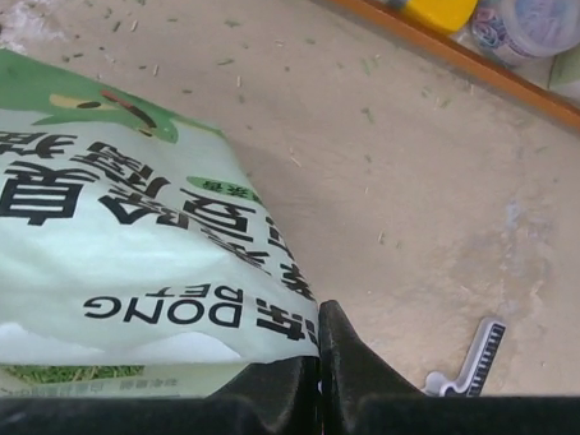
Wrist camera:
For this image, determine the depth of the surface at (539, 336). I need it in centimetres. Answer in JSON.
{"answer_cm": 37.2}
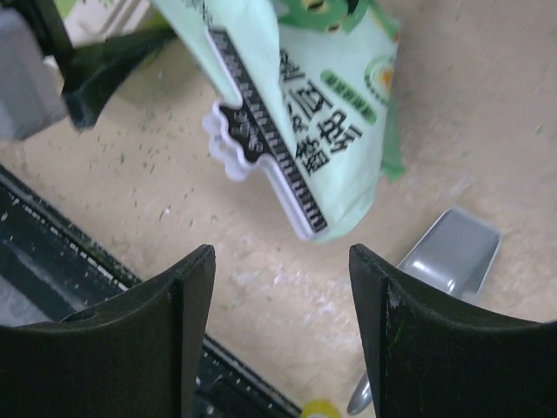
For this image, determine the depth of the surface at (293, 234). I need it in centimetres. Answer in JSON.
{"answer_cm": 38.9}
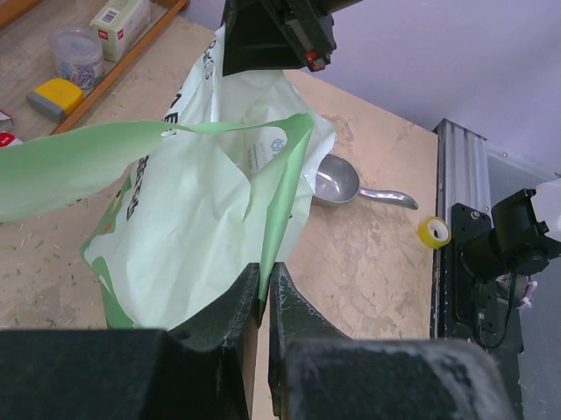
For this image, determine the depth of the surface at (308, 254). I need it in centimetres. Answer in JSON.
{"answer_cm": 45.0}
